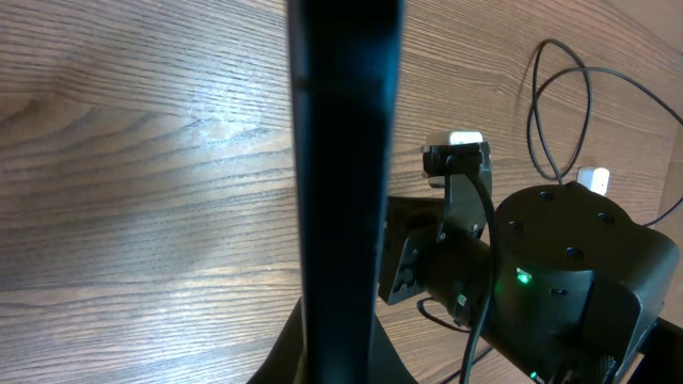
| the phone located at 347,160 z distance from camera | 4.5 cm |
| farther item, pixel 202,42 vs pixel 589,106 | Pixel 589,106 |
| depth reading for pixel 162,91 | 24.4 cm |
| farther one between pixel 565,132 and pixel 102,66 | Pixel 565,132 |
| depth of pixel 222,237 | 28.3 cm |
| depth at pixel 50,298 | 23.0 cm |
